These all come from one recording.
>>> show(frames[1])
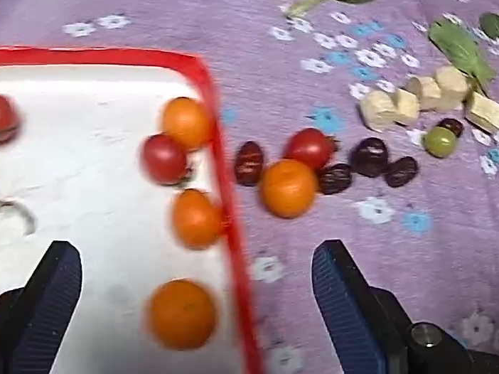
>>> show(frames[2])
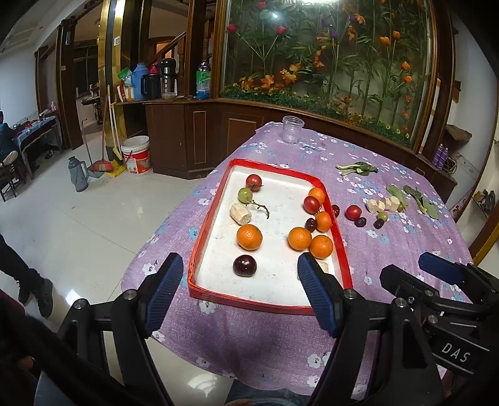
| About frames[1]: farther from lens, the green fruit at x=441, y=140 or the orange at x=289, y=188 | green fruit |
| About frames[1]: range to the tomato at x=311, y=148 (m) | 0.284 |
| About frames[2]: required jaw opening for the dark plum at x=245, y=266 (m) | 0.029 |
